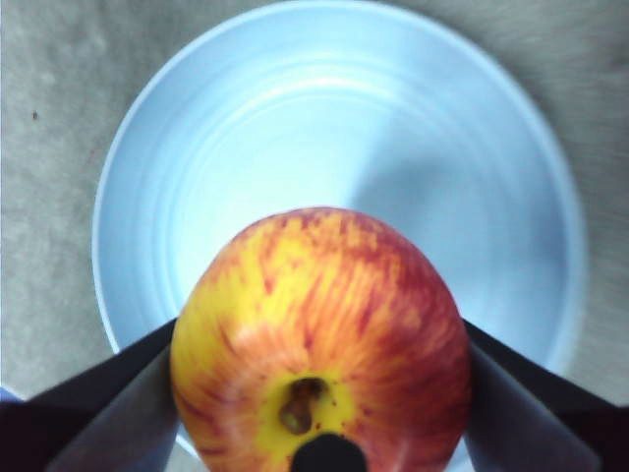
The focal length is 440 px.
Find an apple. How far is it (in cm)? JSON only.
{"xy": [319, 326], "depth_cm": 8.3}
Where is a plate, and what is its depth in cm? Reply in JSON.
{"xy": [357, 105], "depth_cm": 19.3}
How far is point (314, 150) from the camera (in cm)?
20.0
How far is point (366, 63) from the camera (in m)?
0.186
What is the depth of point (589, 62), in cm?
16.9
